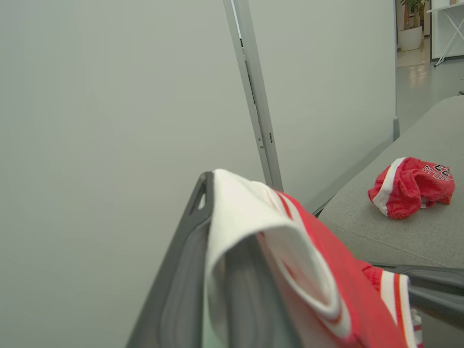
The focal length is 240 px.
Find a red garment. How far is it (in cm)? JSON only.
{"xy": [413, 184], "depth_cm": 44.9}
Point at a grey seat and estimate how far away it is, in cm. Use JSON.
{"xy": [461, 137], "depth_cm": 66.9}
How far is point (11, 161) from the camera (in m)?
0.434
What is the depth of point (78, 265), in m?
0.532
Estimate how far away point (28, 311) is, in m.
0.490
